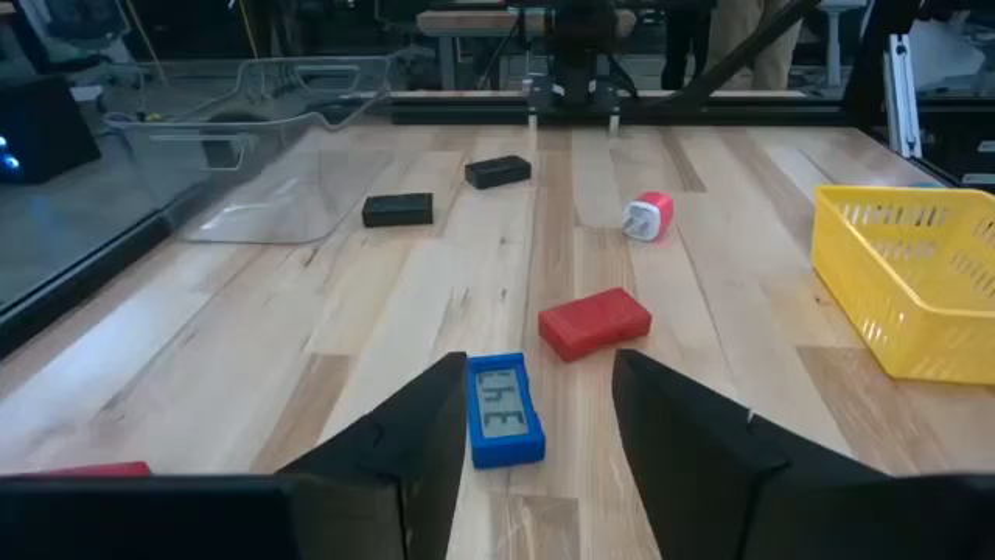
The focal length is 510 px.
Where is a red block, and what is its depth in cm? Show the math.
Location: (602, 319)
Edges: (546, 339), (642, 307)
Size in the image = √((642 - 546)² + (339 - 307)²) = 101 px
Real size ≈ 6.4 cm
Depth = focal length × real size / size in the image = 510 × 6.4 / 101 = 32.3 cm
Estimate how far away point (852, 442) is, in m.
0.25
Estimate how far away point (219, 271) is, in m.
0.40
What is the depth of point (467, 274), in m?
0.38
